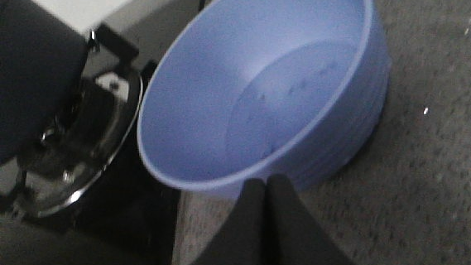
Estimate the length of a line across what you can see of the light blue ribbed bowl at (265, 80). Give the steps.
Real span ≈ 13.6 cm
Opposite edges: (138, 121), (386, 47)
Span in pixels = √((386 − 138)² + (121 − 47)²) = 259 px
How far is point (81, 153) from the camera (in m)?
0.35
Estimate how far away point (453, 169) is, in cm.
18.7
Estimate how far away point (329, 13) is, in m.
0.23
